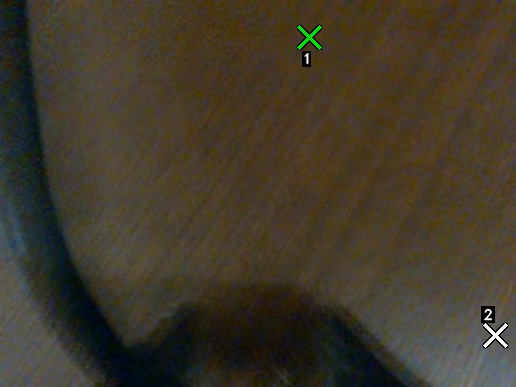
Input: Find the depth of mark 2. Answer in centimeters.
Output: Around 10.1 centimetres.
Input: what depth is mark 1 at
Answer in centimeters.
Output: Mark 1 sits about 13.2 centimetres away.
